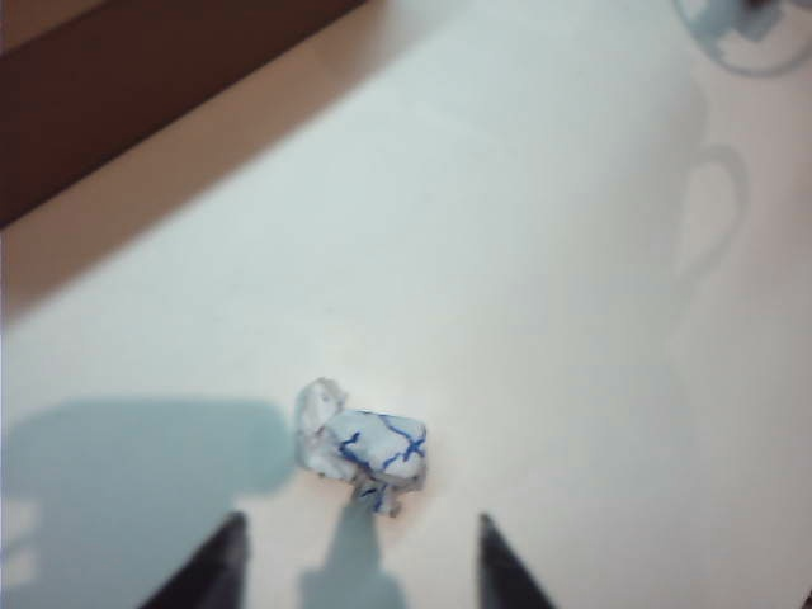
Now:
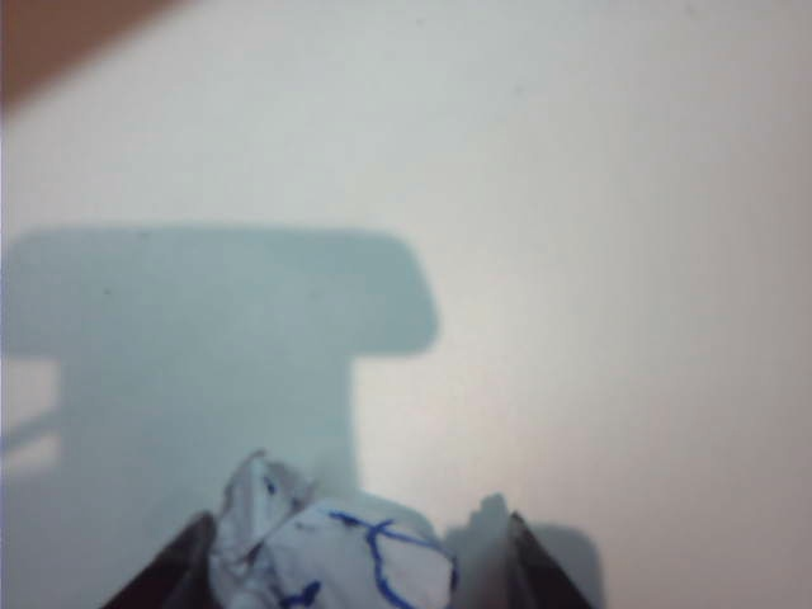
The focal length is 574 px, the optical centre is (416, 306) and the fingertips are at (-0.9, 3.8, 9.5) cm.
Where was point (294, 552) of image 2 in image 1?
[343, 425]
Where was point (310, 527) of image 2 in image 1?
[347, 416]
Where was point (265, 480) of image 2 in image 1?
[322, 395]
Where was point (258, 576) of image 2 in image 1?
[323, 443]
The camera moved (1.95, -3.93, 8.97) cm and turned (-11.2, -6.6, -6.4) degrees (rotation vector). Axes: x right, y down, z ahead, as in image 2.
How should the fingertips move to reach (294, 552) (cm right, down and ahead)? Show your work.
Same point in image 1: (343, 425)
Lens distortion: small
Corrected for the turn = (343, 425) rotated by (11.2, 6.6, 6.4) degrees = (404, 306)
Parallax in y = 306 - 552 = -246 px
Pixels from centre = 306 - 306 = 0 px
Depth = (focal length · move down - pixels from centre · move ahead) / parallax = (574 · (-3.93) - 0 · 8.97) / (-246) = (-2255.82 - 0) / (-246) = -2255.82 / (-246) = 9.2 cm
Right of the camera = (x - centre x) · depth / focal length = (294 - 416) · 9.2 / 574 = -2.0 cm
Down from the camera = (y - centre y) · depth / focal length = (552 - 306) · 9.2 / 574 = 3.9 cm
From the fingertips = (right, down, depth) - fingertips = (-2.0, 3.9, 9.2) - (-0.9, 3.8, 9.5) = (-1.1, 0.1, -0.3) cm
Between the fingers? yes
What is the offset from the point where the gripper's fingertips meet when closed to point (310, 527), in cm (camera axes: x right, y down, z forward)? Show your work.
Same point in image 1: (347, 416)
Lens distortion: small
Corrected for the turn = (347, 416) rotated by (11.2, 6.6, 6.4) degrees = (409, 298)
Parallax in y = 298 - 527 = -229 px
Pixels from centre = 298 - 306 = -8 px
Depth = (focal length · move down - pixels from centre · move ahead) / parallax = (574 · (-3.93) - (-8) · 8.97) / (-229) = (-2255.82 - (-71.76)) / (-229) = -2184.06 / (-229) = 9.5 cm
Right of the camera = (x - centre x) · depth / focal length = (310 - 416) · 9.5 / 574 = -1.8 cm
Down from the camera = (y - centre y) · depth / focal length = (527 - 306) · 9.5 / 574 = 3.7 cm
From the fingertips = (right, down, depth) - fingertips = (-1.8, 3.7, 9.5) - (-0.9, 3.8, 9.5) = (-0.9, -0.1, 0.0) cm
Between the fingers? yes
